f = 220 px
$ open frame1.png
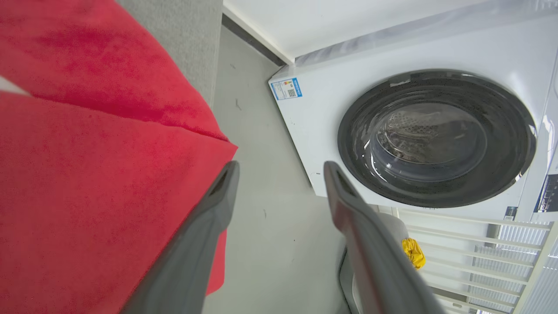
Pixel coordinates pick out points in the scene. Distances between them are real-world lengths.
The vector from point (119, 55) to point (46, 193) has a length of 8.3 cm.
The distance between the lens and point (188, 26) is 16.6 cm.
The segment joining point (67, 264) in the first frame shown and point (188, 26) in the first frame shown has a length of 17.4 cm.
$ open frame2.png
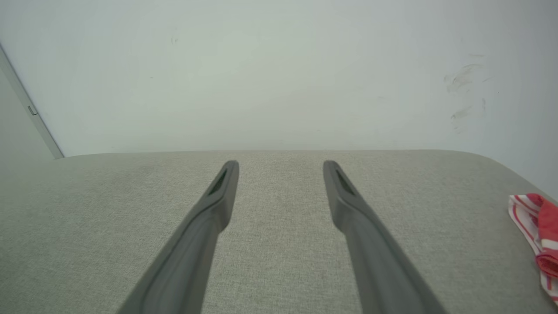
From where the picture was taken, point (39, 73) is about 68.6 cm away.
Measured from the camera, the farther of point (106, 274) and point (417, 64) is point (417, 64).
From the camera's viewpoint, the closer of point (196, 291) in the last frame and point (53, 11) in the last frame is point (196, 291) in the last frame.
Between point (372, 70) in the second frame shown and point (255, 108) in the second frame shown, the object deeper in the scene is point (255, 108) in the second frame shown.
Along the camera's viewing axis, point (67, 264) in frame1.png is 10.6 cm out.
